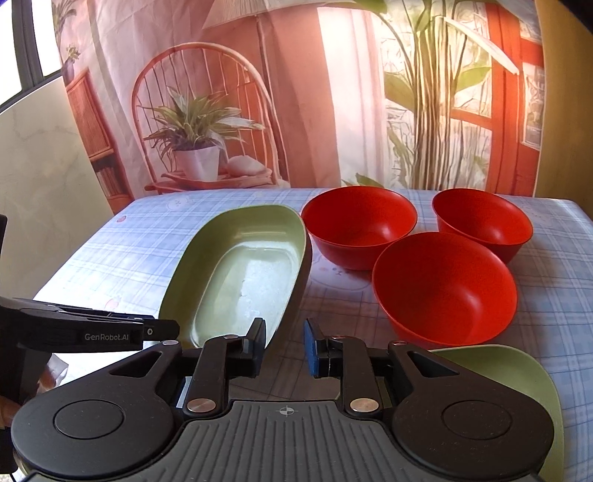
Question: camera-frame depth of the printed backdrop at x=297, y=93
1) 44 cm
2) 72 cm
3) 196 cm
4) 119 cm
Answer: 1

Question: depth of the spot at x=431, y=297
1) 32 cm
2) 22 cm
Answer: 2

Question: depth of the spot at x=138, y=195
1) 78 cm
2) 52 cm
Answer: 1

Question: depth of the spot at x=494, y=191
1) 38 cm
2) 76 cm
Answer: 1

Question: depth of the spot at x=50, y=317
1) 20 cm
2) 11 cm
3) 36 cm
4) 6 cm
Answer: 2

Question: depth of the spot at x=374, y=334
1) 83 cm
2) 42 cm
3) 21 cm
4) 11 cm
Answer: 3

